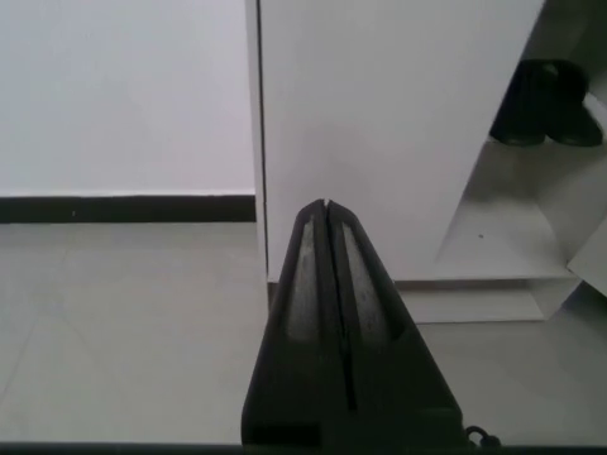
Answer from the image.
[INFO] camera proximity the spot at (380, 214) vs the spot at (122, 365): The spot at (380, 214)
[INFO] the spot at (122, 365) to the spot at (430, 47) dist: 50.3 cm
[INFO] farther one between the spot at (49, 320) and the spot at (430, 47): The spot at (49, 320)
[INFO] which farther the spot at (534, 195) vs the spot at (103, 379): The spot at (534, 195)
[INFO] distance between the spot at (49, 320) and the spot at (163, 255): 17.7 cm
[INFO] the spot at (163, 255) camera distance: 63.0 cm
